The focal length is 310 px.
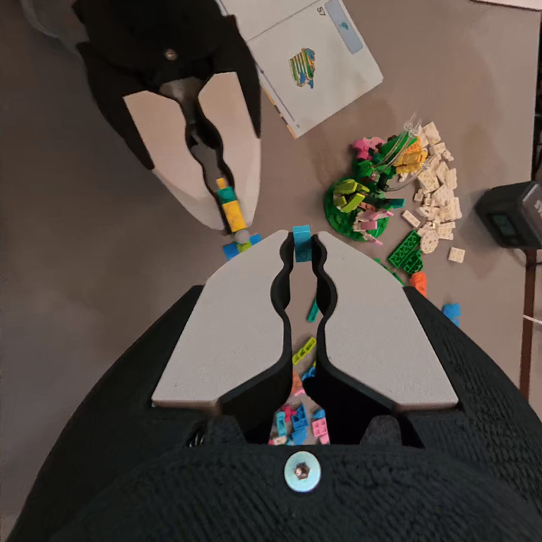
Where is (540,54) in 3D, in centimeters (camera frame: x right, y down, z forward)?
(42.5, -34.2, 42.8)

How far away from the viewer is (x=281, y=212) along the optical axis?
313mm

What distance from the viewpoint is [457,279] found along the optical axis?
372mm

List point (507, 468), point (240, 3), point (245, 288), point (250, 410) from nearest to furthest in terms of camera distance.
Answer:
1. point (507, 468)
2. point (250, 410)
3. point (245, 288)
4. point (240, 3)

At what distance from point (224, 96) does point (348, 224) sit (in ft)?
0.61

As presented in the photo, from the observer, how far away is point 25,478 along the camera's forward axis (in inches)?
11.31

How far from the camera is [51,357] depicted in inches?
11.10

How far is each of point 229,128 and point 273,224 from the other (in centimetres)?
13.6

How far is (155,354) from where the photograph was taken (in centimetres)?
7.9

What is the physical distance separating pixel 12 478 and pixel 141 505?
32.6 cm

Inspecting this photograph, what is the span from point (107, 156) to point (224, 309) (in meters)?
0.25

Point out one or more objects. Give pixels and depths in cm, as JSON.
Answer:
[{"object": "small light-blue brick", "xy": [301, 242], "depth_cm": 13.6}, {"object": "open instruction booklet", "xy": [288, 15], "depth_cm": 29.3}]

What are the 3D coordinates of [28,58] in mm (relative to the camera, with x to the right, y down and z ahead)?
(-184, -165, 255)

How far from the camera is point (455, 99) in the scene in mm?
347

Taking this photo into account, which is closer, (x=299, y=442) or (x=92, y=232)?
(x=92, y=232)

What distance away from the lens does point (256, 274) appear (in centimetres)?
10.1

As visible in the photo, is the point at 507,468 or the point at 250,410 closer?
the point at 507,468

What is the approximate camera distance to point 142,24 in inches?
6.75
